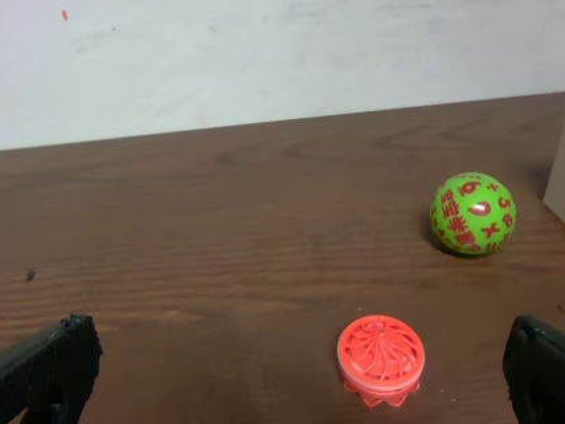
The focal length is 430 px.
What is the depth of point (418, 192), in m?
0.441
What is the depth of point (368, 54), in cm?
56.9
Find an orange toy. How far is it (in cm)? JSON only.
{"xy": [380, 346], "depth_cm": 26.0}
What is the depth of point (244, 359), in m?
0.286
